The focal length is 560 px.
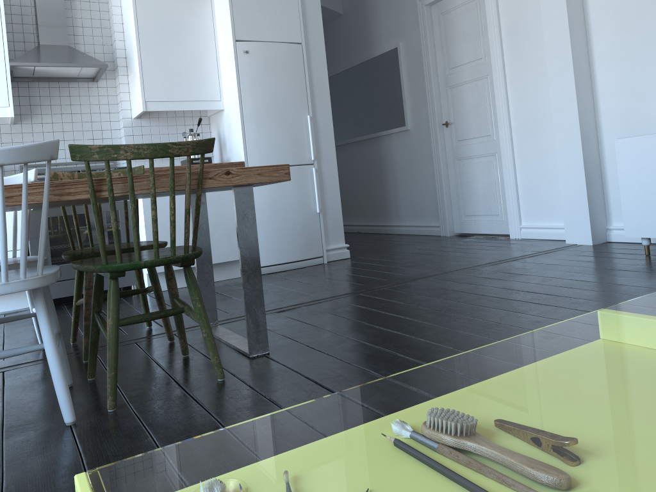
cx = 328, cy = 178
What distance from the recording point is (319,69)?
4770 millimetres

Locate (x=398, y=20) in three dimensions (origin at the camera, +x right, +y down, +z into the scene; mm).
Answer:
(765, -1729, 6150)

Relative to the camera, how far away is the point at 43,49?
4162 mm

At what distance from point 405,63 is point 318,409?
4.64m

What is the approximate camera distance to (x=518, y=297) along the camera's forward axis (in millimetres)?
2691

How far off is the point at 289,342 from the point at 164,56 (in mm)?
2849

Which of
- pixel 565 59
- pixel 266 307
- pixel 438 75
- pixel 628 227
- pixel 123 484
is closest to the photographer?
pixel 266 307

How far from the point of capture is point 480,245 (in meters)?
4.76

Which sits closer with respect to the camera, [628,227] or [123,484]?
[628,227]

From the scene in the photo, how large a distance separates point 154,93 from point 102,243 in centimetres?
274

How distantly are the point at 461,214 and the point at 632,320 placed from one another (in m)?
2.77

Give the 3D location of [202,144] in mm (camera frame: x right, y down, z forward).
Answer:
(-424, -115, 1899)

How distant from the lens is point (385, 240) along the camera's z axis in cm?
591

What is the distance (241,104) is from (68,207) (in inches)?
56.1

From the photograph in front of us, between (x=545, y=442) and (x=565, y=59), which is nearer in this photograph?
(x=565, y=59)

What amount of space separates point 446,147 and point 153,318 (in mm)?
4226

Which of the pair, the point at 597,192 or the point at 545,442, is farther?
the point at 545,442

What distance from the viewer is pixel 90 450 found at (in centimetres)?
146

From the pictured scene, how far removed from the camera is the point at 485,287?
9.87ft

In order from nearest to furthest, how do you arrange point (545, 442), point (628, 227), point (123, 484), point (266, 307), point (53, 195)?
point (53, 195)
point (266, 307)
point (628, 227)
point (123, 484)
point (545, 442)

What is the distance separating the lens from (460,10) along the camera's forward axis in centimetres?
542

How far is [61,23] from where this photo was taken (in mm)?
4326

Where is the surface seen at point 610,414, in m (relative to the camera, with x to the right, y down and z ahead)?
(3.97, 3.31, 7.92)
